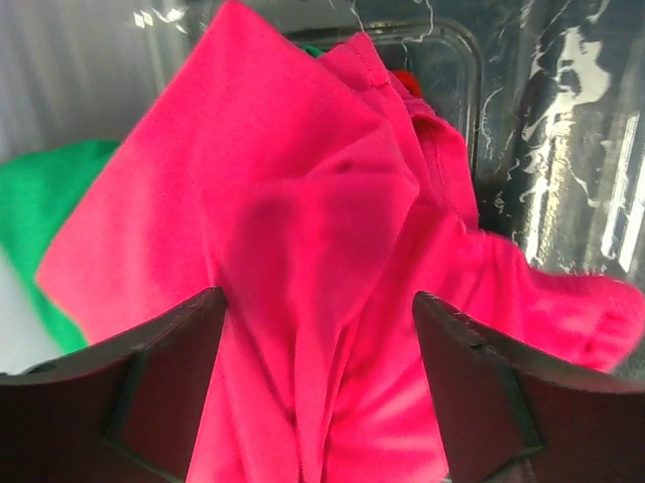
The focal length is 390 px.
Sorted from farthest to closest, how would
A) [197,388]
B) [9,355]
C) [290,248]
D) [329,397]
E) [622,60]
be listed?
1. [9,355]
2. [622,60]
3. [329,397]
4. [290,248]
5. [197,388]

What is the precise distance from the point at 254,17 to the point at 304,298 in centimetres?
13.0

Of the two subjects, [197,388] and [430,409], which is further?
[430,409]

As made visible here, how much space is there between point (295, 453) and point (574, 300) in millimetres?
130

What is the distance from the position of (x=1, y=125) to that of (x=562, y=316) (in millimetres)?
290

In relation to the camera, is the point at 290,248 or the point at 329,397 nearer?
the point at 290,248

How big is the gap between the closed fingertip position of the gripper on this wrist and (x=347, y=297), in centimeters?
1.2

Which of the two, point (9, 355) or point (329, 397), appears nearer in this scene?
point (329, 397)

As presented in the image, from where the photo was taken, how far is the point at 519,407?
71mm

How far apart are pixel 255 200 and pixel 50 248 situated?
0.139m

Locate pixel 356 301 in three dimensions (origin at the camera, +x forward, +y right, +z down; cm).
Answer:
(15.5, 1.3, 2.2)

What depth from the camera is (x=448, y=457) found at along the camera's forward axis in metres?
0.109

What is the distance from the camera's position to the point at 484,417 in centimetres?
8.6

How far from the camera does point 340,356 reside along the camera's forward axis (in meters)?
0.165

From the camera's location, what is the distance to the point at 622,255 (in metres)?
0.239

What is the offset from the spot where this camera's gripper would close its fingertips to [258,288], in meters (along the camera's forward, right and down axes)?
(-0.001, -0.023, -0.003)

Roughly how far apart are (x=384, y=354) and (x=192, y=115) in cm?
14.2

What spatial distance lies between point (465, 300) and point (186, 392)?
11.0 centimetres

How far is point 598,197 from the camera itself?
0.230m

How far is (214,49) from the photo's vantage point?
0.601 ft

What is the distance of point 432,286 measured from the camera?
0.521ft

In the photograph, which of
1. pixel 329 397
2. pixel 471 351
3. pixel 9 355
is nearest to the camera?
pixel 471 351

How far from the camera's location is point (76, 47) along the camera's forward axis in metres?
0.239

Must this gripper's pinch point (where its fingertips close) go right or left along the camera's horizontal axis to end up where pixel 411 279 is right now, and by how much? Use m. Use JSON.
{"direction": "right", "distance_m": 0.037}

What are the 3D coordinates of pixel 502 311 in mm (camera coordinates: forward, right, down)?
(155, 71, 26)

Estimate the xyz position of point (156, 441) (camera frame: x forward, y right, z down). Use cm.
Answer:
(8.9, -3.8, 4.5)

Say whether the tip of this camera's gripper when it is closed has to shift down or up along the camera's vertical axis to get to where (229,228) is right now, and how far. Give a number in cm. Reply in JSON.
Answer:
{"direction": "up", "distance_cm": 2.5}
